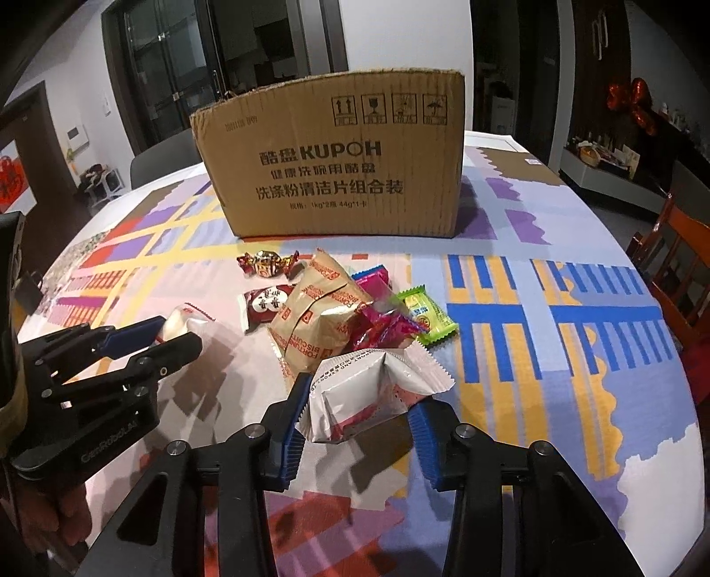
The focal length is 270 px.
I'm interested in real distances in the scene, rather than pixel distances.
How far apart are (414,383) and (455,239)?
185 mm

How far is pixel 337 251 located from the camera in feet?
0.793

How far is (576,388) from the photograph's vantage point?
13.2 centimetres

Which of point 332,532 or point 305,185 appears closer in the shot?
point 332,532

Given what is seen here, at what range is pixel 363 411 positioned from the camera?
89 millimetres

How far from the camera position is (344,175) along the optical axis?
0.202 meters

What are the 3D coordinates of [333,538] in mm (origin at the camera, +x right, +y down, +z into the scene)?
(-13, 118, 101)

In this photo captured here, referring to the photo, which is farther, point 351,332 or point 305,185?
point 305,185

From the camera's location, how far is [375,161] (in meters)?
0.188

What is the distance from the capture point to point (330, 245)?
9.80 inches

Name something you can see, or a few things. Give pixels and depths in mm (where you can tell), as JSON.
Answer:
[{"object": "cloth", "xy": [555, 311], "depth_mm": 173}, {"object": "orange wooden chair", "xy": [684, 266]}, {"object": "cluttered shelf", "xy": [604, 156]}]

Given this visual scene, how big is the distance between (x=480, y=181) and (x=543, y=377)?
0.910 ft

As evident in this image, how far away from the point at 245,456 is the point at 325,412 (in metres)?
0.032

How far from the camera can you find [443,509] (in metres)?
0.106

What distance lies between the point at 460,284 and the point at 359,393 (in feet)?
0.470

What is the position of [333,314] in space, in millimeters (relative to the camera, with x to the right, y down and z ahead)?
(-13, 4, 135)

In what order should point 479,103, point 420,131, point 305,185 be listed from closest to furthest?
point 420,131 → point 305,185 → point 479,103

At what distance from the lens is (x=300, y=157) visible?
0.193m
